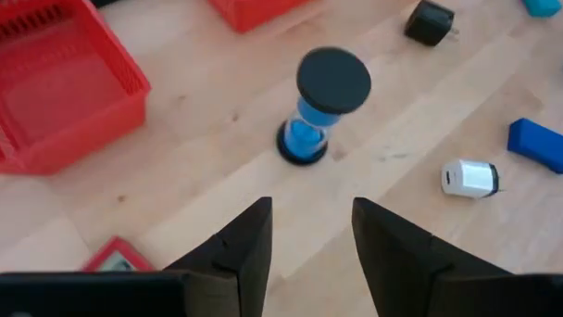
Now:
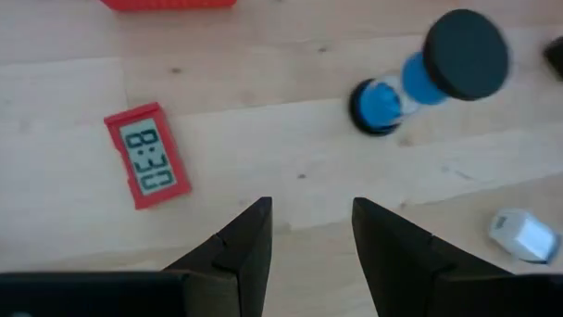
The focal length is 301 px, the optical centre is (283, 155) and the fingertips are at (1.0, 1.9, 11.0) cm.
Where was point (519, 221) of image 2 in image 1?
[459, 170]
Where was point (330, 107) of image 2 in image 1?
[264, 159]
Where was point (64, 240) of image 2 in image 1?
out of view
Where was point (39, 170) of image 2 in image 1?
out of view
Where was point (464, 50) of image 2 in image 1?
[328, 78]
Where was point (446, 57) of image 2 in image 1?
[318, 91]
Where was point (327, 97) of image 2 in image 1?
[258, 153]
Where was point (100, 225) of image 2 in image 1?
out of view
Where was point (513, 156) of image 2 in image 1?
[428, 120]
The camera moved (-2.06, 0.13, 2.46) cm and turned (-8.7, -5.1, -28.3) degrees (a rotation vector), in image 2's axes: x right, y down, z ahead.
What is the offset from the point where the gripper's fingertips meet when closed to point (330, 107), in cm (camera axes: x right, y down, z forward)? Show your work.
Match in image 1: (264, 159)
Lens distortion: small
Without the rotation = (264, 159) rotated by (8.7, 5.1, 28.3) degrees = (301, 112)
Shift in x = 301 − 330 = -29 px
Pixels from centre = 301 − 283 = 18 px
Depth = (focal length × move right − pixels from centre × move ahead) / shift = (301 × (-2.06) − 18 × 2.46) / (-29) = (-620.06 − 44.28) / (-29) = -664.34 / (-29) = 22.9 cm
Right of the camera = (x − centre x) × depth / focal length = (330 − 283) × 22.9 / 301 = 3.6 cm
Down from the camera = (y − centre y) × depth / focal length = (107 − 155) × 22.9 / 301 = -3.7 cm
From the fingertips = (right, down, depth) − fingertips = (3.6, -3.7, 22.9) − (1.0, 1.9, 11.0) = (2.6, -5.6, 11.9) cm
Is that point where the fingertips would close? no
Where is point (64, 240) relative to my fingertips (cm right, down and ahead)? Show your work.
Match in image 1: out of view, so can't triangulate
Depth by eye ≈ 18.3 cm
Right of the camera ≈ -13.5 cm
Down from the camera ≈ 5.2 cm
From the fingertips = (right, down, depth) − fingertips = (-13.5, 5.2, 18.3) − (1.0, 1.9, 11.0) = (-14.5, 3.3, 7.3) cm
Is that point where the fingertips would close? no
